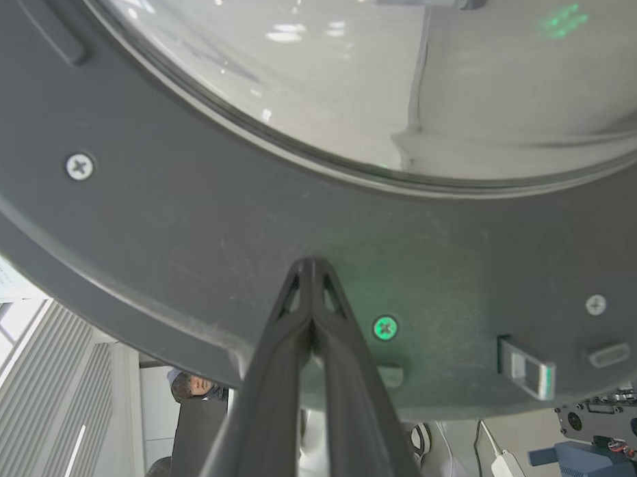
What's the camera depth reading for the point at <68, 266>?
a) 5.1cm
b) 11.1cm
b
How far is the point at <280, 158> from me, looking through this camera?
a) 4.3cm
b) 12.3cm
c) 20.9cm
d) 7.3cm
b
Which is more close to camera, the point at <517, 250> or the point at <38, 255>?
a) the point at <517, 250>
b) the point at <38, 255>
b
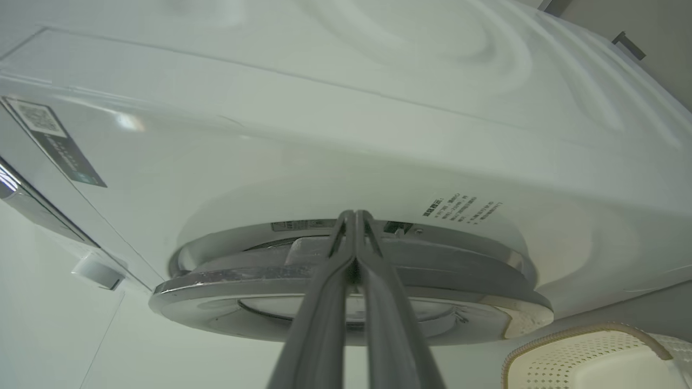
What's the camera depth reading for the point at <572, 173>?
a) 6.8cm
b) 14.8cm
b
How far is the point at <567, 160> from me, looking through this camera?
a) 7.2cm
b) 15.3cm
b
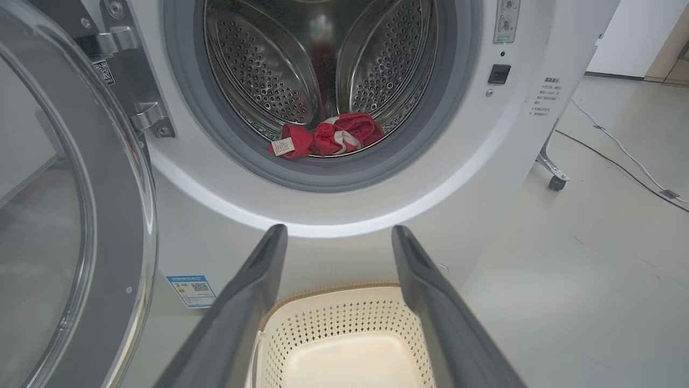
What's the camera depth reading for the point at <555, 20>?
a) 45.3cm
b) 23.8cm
b
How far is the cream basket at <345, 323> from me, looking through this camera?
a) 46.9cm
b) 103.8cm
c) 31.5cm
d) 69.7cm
a
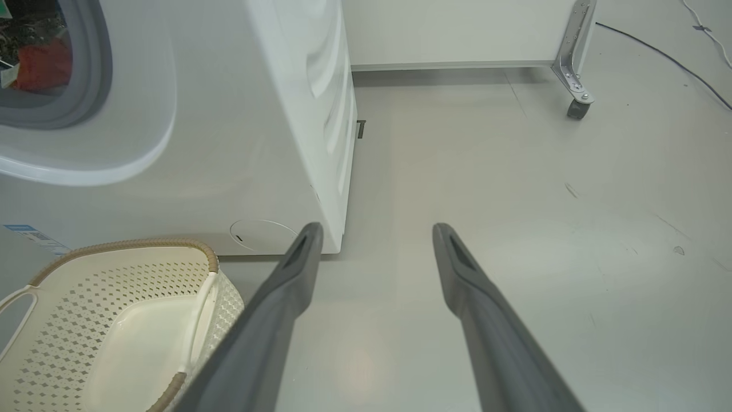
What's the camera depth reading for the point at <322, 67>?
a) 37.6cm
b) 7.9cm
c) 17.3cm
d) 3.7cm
a
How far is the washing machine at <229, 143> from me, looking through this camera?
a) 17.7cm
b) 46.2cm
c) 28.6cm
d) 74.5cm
c
